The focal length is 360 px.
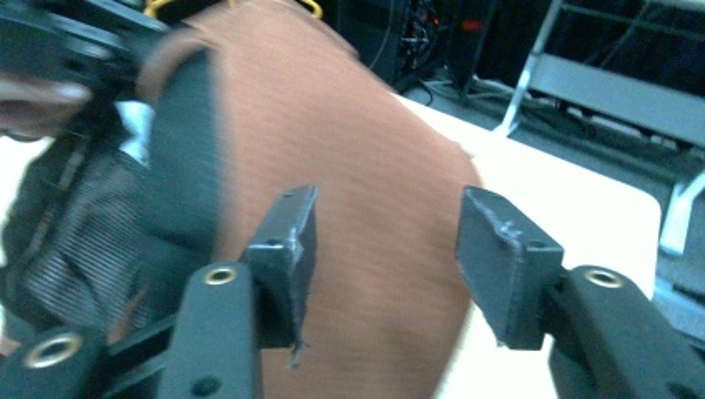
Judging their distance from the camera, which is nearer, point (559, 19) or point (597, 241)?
point (597, 241)

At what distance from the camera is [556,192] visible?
0.466 metres

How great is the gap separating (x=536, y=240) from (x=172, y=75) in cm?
15.8

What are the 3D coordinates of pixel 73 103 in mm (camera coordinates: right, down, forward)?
(-131, -45, 169)

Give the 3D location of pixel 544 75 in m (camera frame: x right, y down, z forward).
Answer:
(0.859, -0.551, 1.602)

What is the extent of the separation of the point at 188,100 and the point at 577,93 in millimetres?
1803

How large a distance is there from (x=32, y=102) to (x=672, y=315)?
1.423 metres

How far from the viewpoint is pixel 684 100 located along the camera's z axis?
1.344 meters

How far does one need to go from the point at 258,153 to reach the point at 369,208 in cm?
5.3

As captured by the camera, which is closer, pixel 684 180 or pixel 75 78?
pixel 75 78

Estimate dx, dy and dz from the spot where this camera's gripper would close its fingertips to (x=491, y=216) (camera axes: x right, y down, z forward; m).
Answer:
(0.024, -0.002, -0.027)

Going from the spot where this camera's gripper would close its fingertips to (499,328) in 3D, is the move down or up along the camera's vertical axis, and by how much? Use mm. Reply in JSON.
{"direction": "down", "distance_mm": 22}

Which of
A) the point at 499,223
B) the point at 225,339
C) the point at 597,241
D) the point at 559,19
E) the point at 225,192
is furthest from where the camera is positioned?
the point at 559,19

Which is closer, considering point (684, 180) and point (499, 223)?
point (499, 223)

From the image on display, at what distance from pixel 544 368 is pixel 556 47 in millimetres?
1758

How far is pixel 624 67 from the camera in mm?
1547

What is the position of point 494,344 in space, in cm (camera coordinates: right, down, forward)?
(12.0, 12.2, 30.2)

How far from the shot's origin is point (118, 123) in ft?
0.629

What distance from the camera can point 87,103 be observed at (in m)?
0.177

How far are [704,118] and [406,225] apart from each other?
176.1 cm

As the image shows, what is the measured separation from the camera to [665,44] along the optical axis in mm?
1441

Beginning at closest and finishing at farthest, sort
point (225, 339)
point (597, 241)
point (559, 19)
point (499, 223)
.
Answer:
point (225, 339)
point (499, 223)
point (597, 241)
point (559, 19)

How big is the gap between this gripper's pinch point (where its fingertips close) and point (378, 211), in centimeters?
4.7

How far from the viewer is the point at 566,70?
154.5 cm

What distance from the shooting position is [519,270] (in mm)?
72

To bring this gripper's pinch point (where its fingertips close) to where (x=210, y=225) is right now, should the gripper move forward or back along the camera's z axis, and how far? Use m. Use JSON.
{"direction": "forward", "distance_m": 0.032}

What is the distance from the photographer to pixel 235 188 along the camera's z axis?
0.479ft
